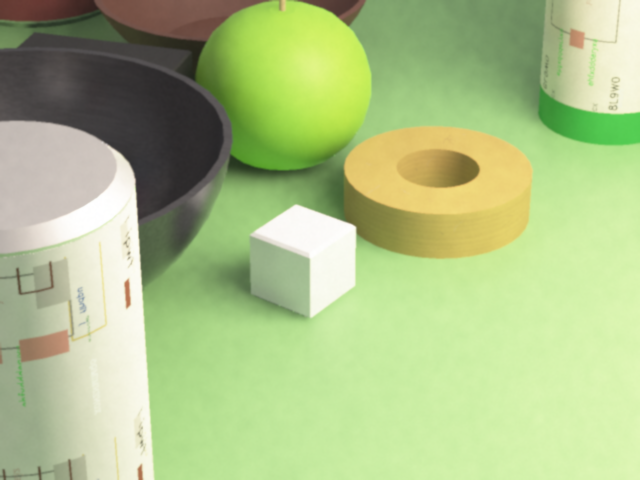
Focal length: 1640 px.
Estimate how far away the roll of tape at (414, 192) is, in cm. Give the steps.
Physical size ≈ 7.0 cm
Opposite edges: (344, 192), (530, 192)
Apparent size = 530 - 344 = 186 px
Distance from the camera = focal length · physical size / apparent size = 1640 · 7.0 / 186 = 61.7 cm
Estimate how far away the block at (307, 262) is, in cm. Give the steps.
Physical size ≈ 4.1 cm
Opposite edges: (250, 242), (354, 280)
Apparent size = √((354 - 250)² + (280 - 242)²) = 111 px
Distance from the camera = focal length · physical size / apparent size = 1640 · 4.1 / 111 = 60.6 cm
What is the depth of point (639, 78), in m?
0.67
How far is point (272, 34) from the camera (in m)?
0.63
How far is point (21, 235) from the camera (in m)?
0.38
